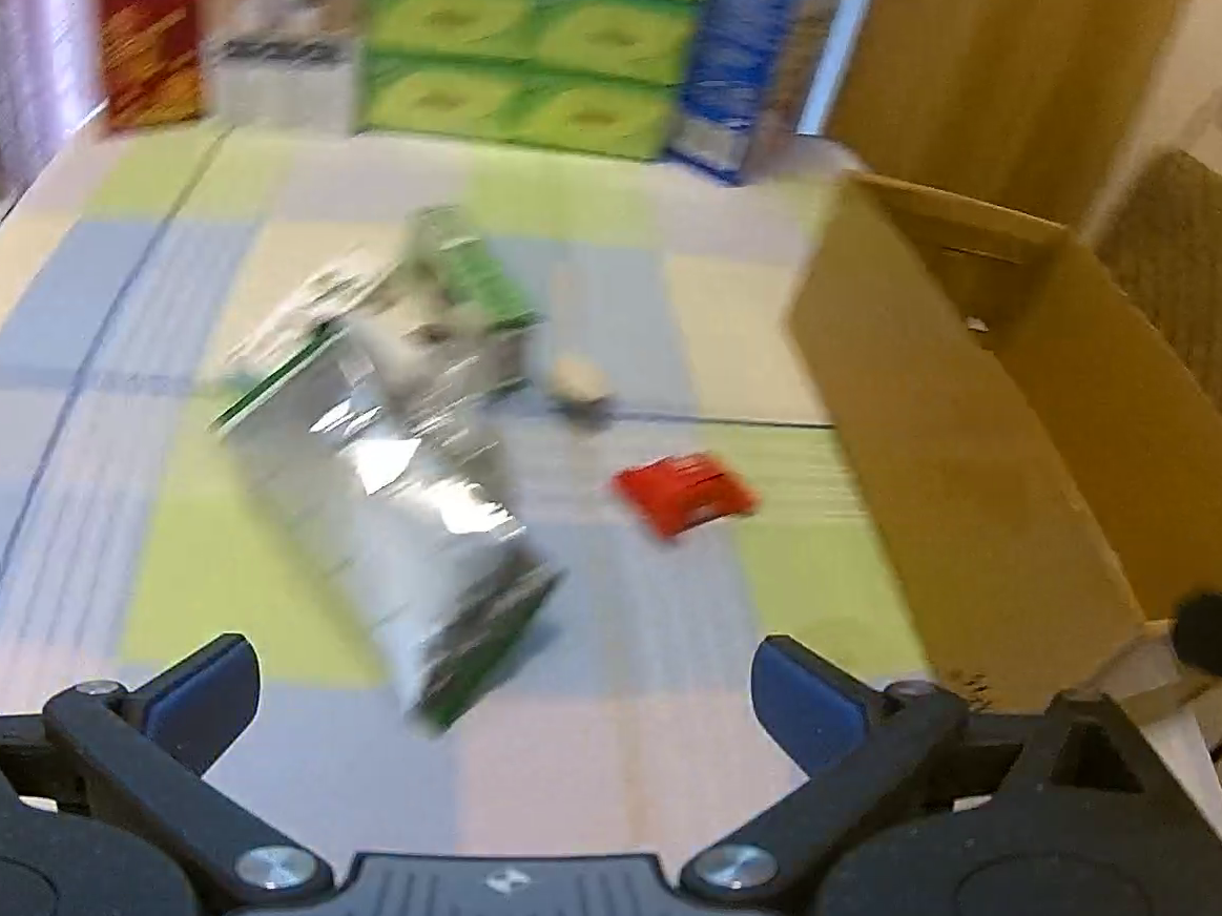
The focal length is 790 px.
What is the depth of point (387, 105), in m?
0.614
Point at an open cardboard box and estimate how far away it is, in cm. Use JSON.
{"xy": [1017, 425], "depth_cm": 29.2}
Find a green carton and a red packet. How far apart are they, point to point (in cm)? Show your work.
Green carton: at (464, 284), depth: about 41.6 cm
Red packet: at (684, 497), depth: about 38.3 cm
Offset in the image plane: about 15.8 cm
Depth offset = 41.6 - 38.3 = 3.3 cm
Straight-line distance = sqrt(offset in the image plane^2 + depth offset^2) = sqrt(15.8^2 + 3.3^2) = 16.1 cm
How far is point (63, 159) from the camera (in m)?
0.557
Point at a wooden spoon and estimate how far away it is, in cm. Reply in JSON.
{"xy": [576, 383], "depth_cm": 43.7}
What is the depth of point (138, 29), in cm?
52.2
